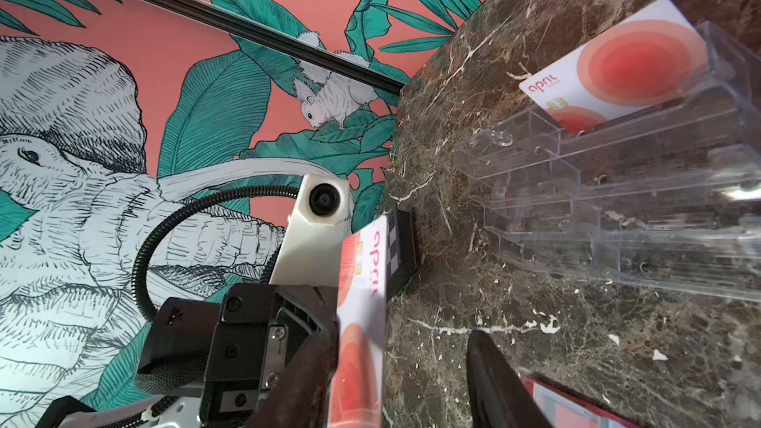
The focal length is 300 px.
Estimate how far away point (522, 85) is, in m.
0.205
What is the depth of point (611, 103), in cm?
18.1
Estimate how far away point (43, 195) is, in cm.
59.8
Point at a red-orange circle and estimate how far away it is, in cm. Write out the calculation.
Location: (637, 61)
Edges: (636, 21), (647, 105)
Size in pixels = √((647 − 636)² + (105 − 21)²) = 85 px
Physical size ≈ 4.5 cm
Depth = focal length × physical size / size in pixels = 300 × 4.5 / 85 = 15.9 cm
